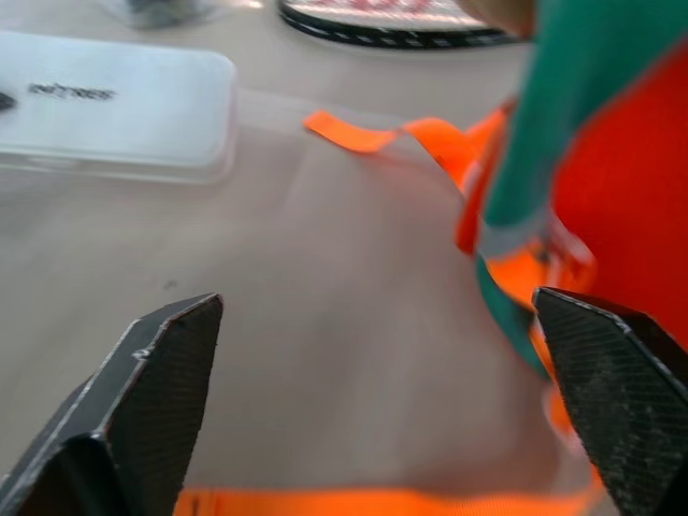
Operator: Let me check the distance from pixel [211, 349] to pixel [189, 345].
1) 1.2 cm
2) 2.7 cm
Robot: 1) 1.2 cm
Operator: How far away from the viewer does pixel [669, 449] sit?
1) 1.7 cm
2) 3.2 cm
3) 6.1 cm
4) 0.9 cm
Robot: 3) 6.1 cm
Operator: In this image, is pixel [211, 349] over 20 cm away from the camera?
1) No
2) Yes
Robot: 1) No
Operator: I'd like the distance from the camera to pixel [587, 318].
1) 4.6 cm
2) 14.1 cm
3) 8.1 cm
Robot: 3) 8.1 cm
Operator: What's the camera depth reading for pixel [577, 421]?
1) 8.4 cm
2) 13.4 cm
Robot: 1) 8.4 cm
Operator: Along the viewing direction, how far away is pixel [189, 345]?
1) 14.6 cm
2) 8.0 cm
3) 2.4 cm
4) 4.4 cm
Robot: 2) 8.0 cm
Operator: What depth does the camera see pixel [114, 355] at?
1) 3.0 cm
2) 6.7 cm
Robot: 2) 6.7 cm
